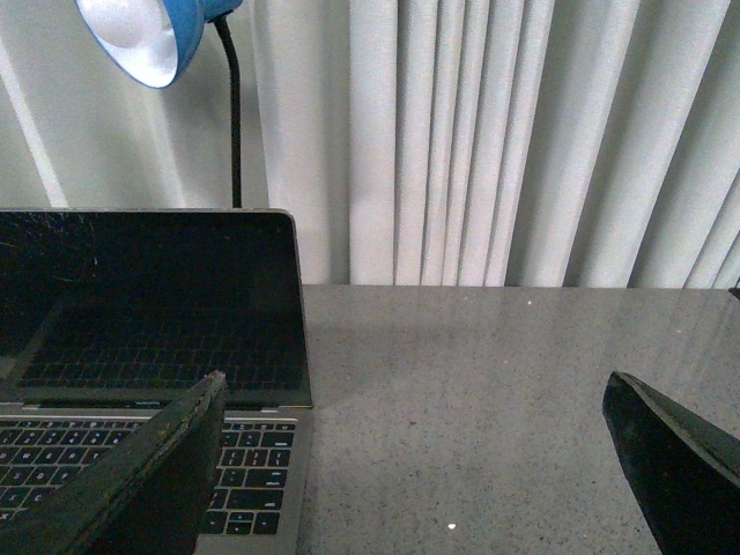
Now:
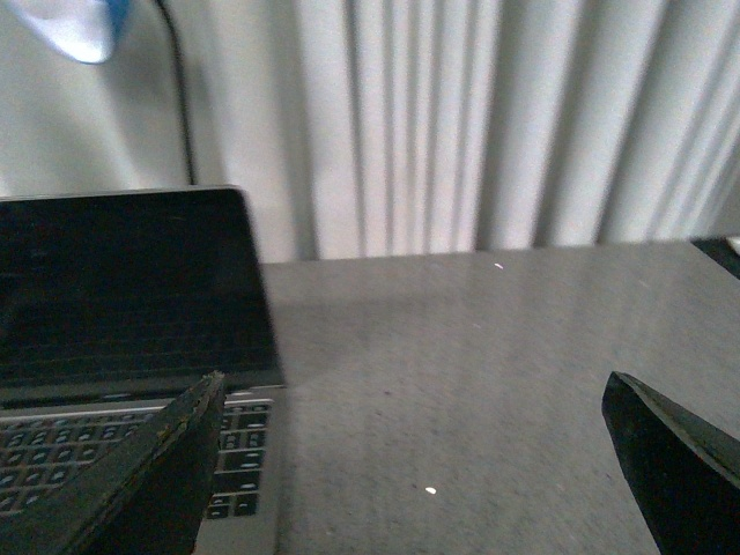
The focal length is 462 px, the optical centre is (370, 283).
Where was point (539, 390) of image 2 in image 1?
[567, 432]
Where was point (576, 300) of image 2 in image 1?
[608, 342]
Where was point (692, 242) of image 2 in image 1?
[731, 292]
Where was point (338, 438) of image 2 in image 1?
[360, 464]
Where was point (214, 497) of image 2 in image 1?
[237, 513]
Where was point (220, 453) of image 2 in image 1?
[245, 469]
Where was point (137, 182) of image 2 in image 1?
[185, 199]
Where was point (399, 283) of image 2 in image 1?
[429, 313]
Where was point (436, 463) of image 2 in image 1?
[458, 498]
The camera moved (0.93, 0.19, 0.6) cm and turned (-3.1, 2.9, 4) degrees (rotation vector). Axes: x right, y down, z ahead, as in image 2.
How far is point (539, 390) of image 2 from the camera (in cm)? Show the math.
In image 1: (567, 432)
Lens distortion: small
Corrected for the turn = (567, 432) rotated by (3.1, -2.9, -4) degrees = (546, 389)
Shift in x = 546 - 539 = 7 px, too small to triangulate
Depth by eye ≈ 40.4 cm
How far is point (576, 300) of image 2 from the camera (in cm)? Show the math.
In image 1: (608, 342)
Lens distortion: small
Corrected for the turn = (608, 342) rotated by (3.1, -2.9, -4) degrees = (581, 300)
Shift in x = 581 - 576 = 5 px, too small to triangulate
Depth by eye ≈ 50.8 cm
